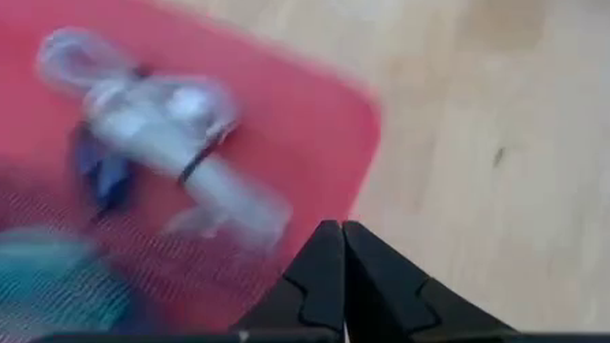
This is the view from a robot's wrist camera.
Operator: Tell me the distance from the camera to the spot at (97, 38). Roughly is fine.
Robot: around 23 cm
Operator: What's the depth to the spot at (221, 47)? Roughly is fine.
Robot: around 24 cm
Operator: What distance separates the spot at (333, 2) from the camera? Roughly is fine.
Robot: around 26 cm
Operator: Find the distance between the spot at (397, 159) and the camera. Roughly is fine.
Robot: around 23 cm
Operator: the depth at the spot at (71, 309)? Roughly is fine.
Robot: around 18 cm
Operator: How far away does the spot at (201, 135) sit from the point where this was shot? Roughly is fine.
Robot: around 21 cm
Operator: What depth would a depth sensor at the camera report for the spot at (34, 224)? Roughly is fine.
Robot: around 20 cm
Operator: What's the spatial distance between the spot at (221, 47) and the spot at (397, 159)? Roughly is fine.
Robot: around 11 cm
